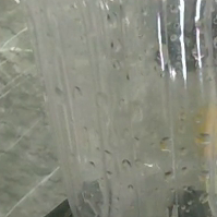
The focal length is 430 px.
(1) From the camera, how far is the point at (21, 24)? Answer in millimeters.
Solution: Roughly 342 mm.
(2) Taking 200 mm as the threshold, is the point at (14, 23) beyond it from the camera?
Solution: yes
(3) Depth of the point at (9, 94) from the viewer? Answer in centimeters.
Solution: Looks like 33.6 cm.
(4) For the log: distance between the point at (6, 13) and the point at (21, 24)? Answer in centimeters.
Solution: Looks like 1.3 cm.
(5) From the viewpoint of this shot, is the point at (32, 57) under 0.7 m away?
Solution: yes
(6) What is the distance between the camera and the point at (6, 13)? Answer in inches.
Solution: The camera is 13.2 in from the point at (6, 13).
